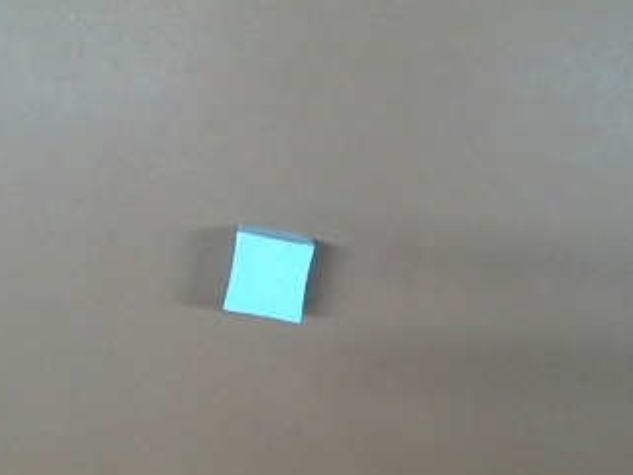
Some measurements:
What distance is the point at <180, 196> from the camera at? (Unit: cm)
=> 61.9 centimeters
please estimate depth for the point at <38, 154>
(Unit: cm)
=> 60.8 centimeters
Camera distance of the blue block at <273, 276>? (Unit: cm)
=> 57.0 centimeters
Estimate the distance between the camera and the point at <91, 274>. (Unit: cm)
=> 62.1 centimeters
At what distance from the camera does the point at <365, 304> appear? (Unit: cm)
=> 63.8 centimeters
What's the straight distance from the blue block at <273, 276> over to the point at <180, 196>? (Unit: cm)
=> 11.2 centimeters
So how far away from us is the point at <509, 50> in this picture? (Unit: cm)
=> 62.3 centimeters
